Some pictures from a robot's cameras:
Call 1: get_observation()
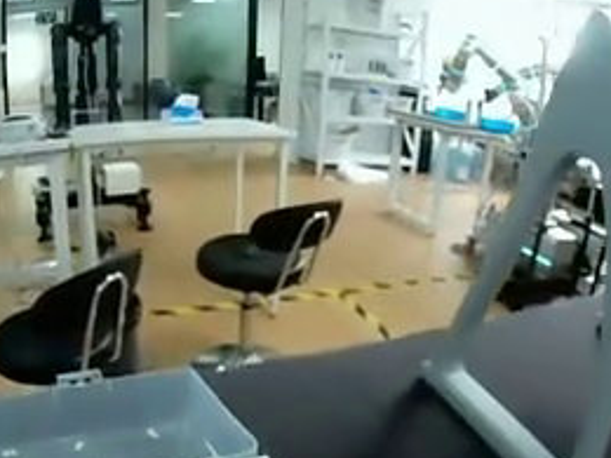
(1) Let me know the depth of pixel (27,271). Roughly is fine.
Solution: 6 feet
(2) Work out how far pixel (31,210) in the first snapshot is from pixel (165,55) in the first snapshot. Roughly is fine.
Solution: 10 feet
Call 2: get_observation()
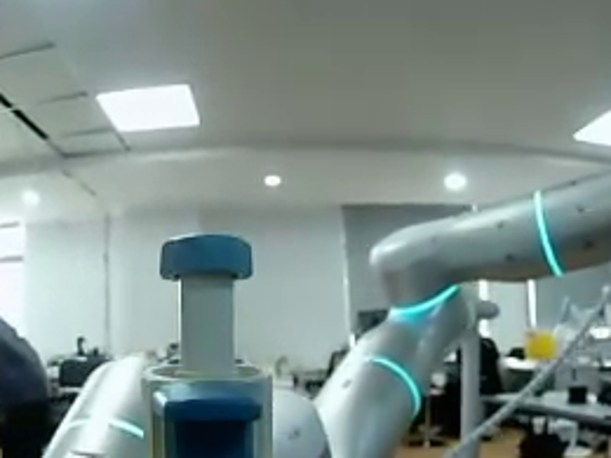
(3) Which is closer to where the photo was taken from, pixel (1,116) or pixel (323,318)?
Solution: pixel (1,116)
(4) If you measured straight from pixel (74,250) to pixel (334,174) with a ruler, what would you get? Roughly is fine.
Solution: 10 feet
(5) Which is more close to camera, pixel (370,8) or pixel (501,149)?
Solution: pixel (370,8)
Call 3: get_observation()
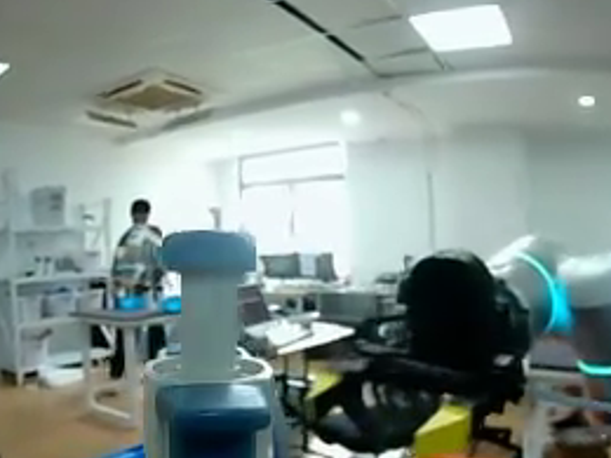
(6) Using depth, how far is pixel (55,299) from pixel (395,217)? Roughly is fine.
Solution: 12 feet
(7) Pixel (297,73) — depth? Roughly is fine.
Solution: 13 feet
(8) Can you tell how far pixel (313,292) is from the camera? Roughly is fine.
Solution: 17 feet
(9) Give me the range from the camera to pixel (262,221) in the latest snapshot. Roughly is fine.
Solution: 21 feet
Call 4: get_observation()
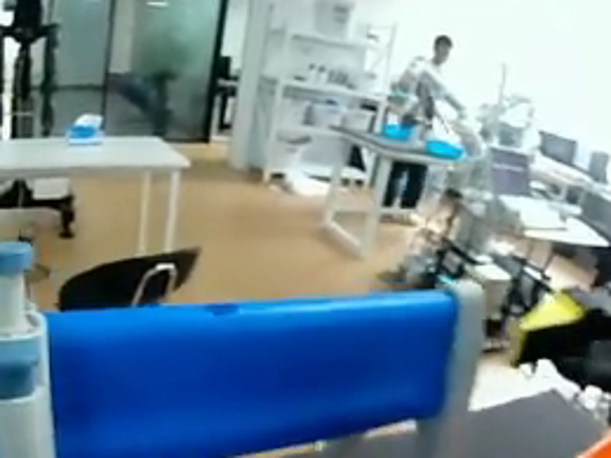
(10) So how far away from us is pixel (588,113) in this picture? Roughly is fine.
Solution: 16 feet
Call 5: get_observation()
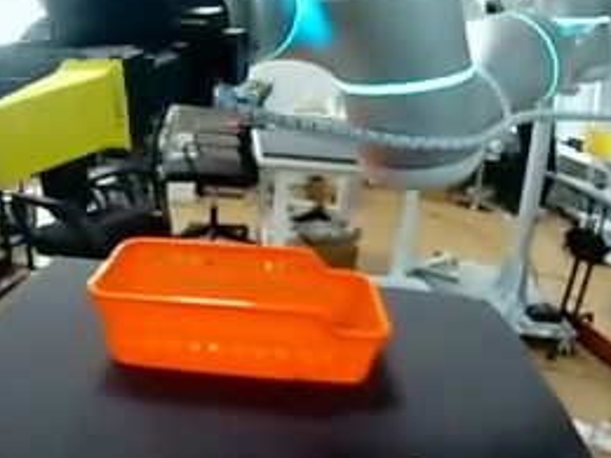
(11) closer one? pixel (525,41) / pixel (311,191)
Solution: pixel (525,41)
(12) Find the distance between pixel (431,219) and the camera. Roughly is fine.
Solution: 13 feet
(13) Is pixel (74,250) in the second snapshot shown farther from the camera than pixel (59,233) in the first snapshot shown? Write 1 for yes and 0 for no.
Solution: 1
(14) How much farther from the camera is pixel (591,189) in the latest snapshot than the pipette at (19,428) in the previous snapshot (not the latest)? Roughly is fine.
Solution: 7 feet
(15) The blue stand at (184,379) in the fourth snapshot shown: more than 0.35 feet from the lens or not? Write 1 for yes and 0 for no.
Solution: 1
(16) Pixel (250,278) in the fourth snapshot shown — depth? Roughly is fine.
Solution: 9 feet
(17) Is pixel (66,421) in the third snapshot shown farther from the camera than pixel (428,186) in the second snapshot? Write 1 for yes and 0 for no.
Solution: 0
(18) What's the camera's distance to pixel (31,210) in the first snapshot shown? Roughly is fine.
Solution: 10 feet
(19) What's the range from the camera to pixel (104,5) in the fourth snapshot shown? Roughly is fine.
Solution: 16 feet
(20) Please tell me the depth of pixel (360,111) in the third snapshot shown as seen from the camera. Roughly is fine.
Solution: 16 feet
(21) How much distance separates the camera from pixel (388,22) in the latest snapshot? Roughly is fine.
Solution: 1 foot
